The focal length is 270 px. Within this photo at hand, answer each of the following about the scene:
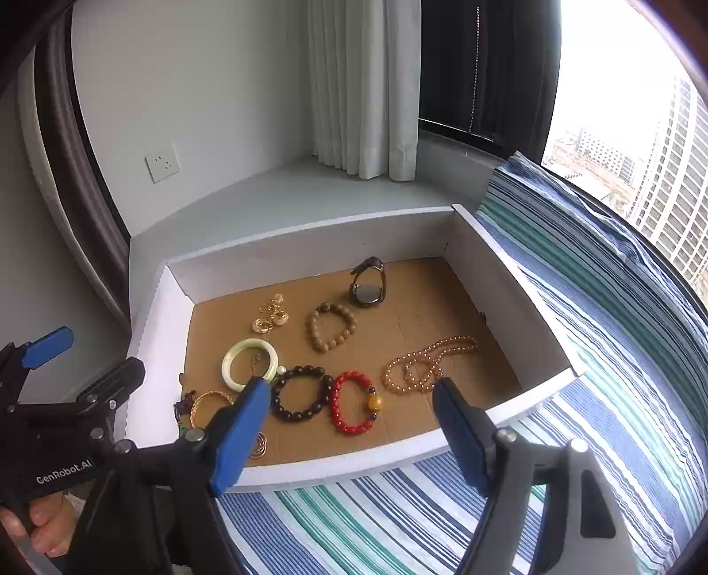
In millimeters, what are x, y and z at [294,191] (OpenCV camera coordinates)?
(-146, -300, 667)

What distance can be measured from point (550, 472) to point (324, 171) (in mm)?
828

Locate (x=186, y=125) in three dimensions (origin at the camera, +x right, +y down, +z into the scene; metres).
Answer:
(-0.461, -0.505, 0.538)

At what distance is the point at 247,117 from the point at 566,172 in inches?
35.29

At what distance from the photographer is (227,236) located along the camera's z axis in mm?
556

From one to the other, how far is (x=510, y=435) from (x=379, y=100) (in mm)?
699

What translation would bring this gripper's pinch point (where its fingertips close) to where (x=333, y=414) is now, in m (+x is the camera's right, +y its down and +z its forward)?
(-0.020, 0.089, 0.165)

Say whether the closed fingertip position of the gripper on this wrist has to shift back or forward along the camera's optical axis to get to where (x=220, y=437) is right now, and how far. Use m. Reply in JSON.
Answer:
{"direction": "back", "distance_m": 0.056}

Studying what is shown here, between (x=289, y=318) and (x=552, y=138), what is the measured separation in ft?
2.39

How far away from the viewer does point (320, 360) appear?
34.6 centimetres

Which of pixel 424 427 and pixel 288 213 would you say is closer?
pixel 424 427

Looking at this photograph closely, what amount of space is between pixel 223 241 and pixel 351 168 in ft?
1.31

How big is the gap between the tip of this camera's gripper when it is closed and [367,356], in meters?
0.22

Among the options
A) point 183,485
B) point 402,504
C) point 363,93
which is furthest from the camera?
point 363,93

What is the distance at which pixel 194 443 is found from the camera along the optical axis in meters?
0.07

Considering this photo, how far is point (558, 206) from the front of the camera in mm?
403

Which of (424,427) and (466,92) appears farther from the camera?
(466,92)

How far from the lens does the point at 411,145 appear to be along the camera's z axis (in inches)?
23.64

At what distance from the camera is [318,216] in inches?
22.77

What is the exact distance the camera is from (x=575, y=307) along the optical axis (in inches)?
14.99

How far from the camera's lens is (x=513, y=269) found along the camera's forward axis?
30.1cm

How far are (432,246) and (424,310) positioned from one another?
0.407ft

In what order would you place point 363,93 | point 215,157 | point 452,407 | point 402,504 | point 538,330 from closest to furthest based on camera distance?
point 452,407, point 402,504, point 538,330, point 363,93, point 215,157

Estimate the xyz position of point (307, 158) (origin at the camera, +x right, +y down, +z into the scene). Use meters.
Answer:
(-0.144, -0.497, 0.824)

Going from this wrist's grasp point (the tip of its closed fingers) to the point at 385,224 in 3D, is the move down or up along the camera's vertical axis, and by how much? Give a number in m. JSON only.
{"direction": "up", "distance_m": 0.157}

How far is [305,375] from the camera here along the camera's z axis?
331 millimetres
